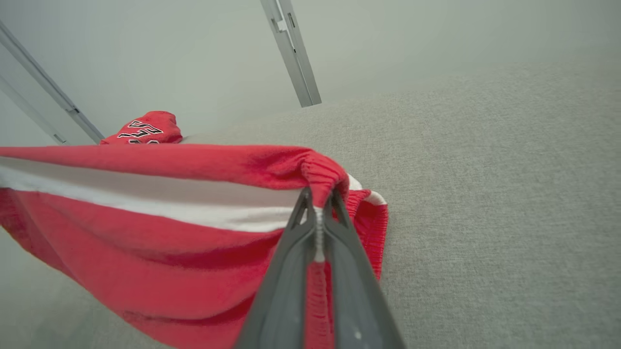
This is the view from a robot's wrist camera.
Operator: the surface at (548, 92) vs the surface at (482, 309), which is further away
Format: JSON
Robot: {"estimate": "surface at (548, 92)"}
Operator: How far into the scene is the surface at (108, 127), counting from the camera in inches? Round it. Format: JSON
Robot: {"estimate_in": 41}
Operator: Does the surface at (51, 245) lie farther from the camera than the surface at (467, 278)? Format: JSON
Robot: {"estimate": true}
Operator: Say the depth of the surface at (129, 251). I need it in inches. Round it. Format: JSON
Robot: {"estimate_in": 6}
Operator: How far is the surface at (490, 268) from me, looking through this camera in inches? Round it. Format: JSON
Robot: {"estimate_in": 6}
